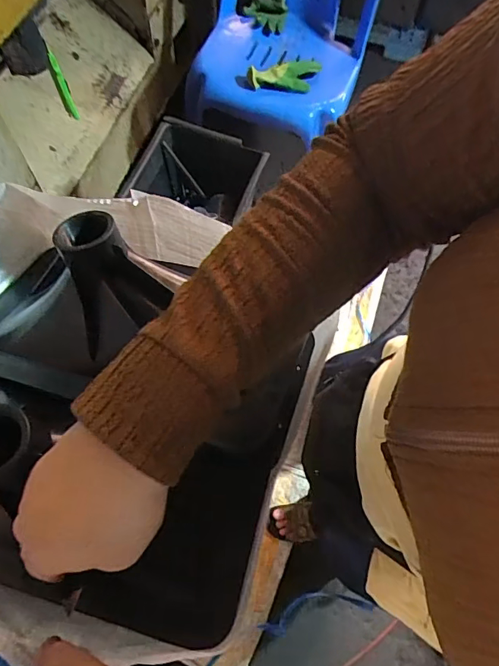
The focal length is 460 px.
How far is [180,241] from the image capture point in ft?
1.474

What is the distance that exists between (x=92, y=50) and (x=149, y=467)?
1.411 meters

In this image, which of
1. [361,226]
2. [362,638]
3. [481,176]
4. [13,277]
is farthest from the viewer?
[362,638]

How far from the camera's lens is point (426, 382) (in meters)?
0.217

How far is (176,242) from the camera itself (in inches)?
17.78

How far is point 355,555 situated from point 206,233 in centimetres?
105.1

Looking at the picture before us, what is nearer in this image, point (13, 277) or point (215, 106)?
point (13, 277)

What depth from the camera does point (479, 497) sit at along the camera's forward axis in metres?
0.184

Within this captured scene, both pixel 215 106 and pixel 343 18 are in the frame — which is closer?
pixel 215 106

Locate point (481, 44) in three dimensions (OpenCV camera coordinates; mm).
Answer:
(96, -120, 192)

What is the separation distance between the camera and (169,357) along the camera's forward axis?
213 millimetres

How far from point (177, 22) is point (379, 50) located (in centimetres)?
97.1

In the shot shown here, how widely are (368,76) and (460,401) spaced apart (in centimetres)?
206.5

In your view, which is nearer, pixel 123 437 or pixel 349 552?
pixel 123 437

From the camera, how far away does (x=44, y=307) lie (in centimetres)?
38.0

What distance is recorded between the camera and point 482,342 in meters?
0.191

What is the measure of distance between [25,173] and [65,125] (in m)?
0.306

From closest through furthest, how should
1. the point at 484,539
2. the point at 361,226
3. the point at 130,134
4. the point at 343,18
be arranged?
the point at 484,539 < the point at 361,226 < the point at 130,134 < the point at 343,18

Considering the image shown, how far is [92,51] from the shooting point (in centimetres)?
127.2

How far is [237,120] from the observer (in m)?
1.202

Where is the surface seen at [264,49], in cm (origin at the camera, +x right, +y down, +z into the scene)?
(3.9, -76.8, 125.0)

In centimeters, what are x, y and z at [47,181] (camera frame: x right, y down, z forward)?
(-50.5, -37.9, 115.2)

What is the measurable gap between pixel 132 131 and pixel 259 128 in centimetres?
42.8
